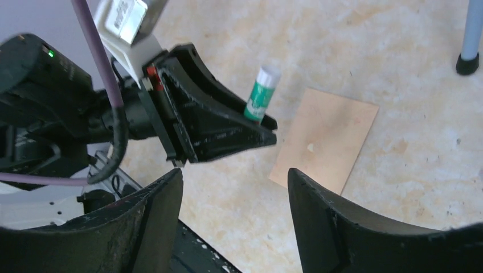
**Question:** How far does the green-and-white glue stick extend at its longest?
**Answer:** 5.1 centimeters

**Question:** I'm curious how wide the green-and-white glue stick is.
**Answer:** 1.7 centimeters

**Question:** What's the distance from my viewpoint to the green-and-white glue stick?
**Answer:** 20.2 centimeters

